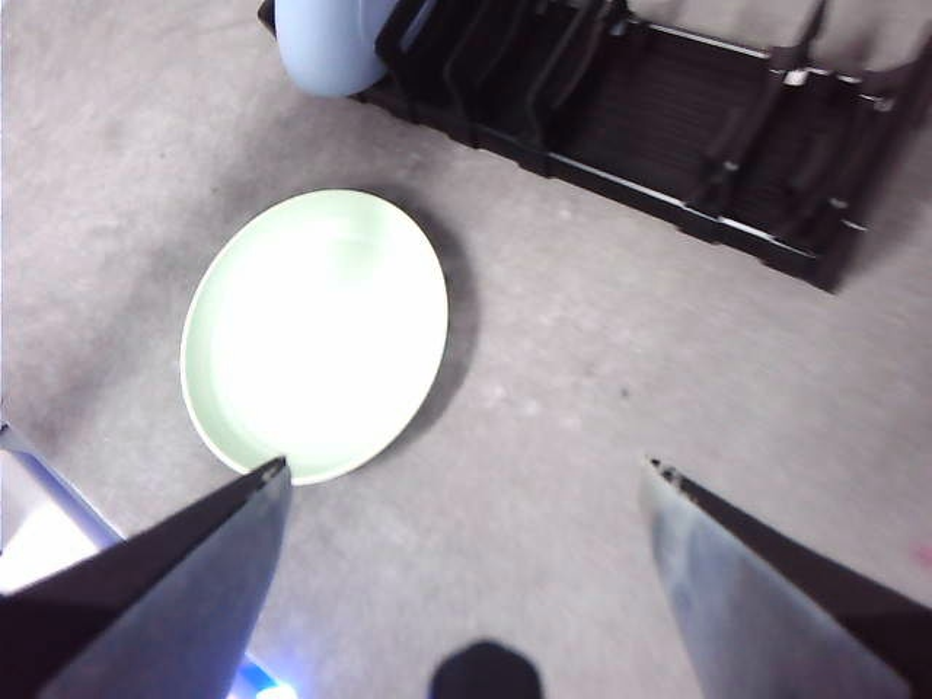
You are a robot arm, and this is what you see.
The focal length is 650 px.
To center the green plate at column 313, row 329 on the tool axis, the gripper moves 0.114 m to the left and 0.083 m down.
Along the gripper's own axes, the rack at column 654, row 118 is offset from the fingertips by 0.110 m to the right, 0.057 m up and 0.316 m forward.
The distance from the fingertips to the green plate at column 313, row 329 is 0.347 m.
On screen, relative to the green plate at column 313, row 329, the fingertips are lower.
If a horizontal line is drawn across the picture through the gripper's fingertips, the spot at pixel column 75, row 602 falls below it.
